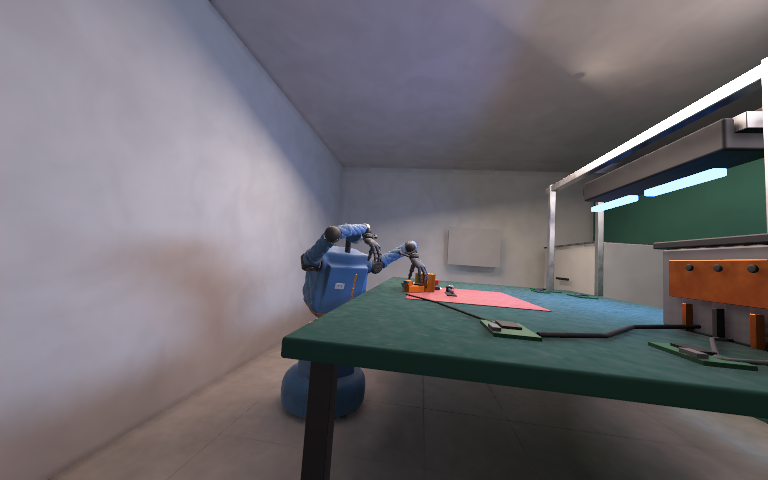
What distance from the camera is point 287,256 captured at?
3021mm

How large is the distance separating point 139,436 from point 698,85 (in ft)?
14.909

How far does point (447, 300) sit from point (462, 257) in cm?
296.5

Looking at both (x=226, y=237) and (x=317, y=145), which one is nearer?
(x=226, y=237)

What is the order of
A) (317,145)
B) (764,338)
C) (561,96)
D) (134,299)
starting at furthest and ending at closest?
(317,145), (561,96), (134,299), (764,338)

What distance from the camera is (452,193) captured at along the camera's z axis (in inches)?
178.59

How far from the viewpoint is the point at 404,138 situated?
139.48 inches

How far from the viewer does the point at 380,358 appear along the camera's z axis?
604 mm

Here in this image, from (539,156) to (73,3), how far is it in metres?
4.395

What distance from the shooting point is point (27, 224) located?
101.3 centimetres

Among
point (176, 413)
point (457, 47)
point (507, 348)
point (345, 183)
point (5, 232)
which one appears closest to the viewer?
point (507, 348)

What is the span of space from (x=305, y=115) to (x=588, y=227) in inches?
174.21

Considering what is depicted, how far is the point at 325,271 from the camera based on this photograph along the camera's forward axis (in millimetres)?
1736

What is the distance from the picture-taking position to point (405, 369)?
59.5 centimetres

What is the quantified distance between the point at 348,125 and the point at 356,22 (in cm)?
147.4

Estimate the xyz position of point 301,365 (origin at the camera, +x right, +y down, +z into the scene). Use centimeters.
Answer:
(-56.2, 85.4, 184.0)

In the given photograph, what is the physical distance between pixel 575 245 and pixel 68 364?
4.321 meters

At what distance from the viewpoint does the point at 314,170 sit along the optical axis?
361.8 centimetres

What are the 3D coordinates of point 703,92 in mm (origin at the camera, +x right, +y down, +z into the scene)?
(2711, -1251, 2293)

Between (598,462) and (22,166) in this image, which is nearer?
(22,166)

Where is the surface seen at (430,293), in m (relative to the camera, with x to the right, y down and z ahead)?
(0.295, 0.340, 1.716)

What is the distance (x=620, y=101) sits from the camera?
2.487 m

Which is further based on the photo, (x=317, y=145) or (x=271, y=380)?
(x=317, y=145)
